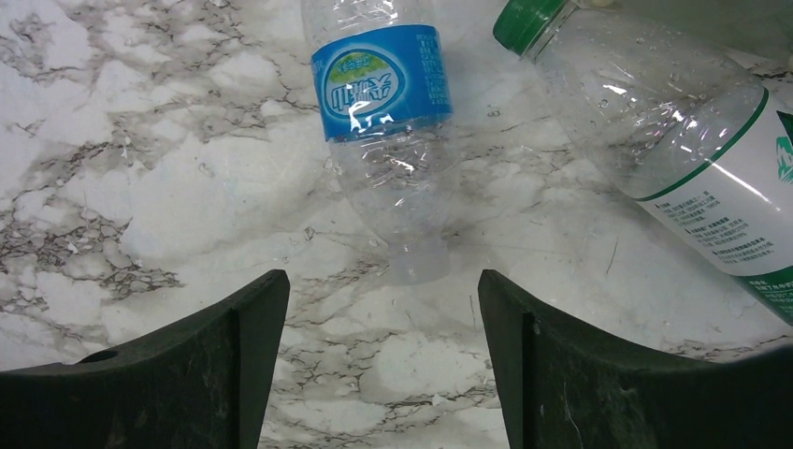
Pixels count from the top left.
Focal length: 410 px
Operator: Someone meant to say 'the right one' of the white cap at (420, 261) and the bottle at (678, 125), as the camera sees them, but said 'the left one' by mistake. Which did they intend, the white cap at (420, 261) or the bottle at (678, 125)?
Robot: The bottle
Operator: If we keep only the pixel columns to the left of the white cap at (420, 261)'s center, is the bottle at (678, 125)'s center kept?
Robot: No
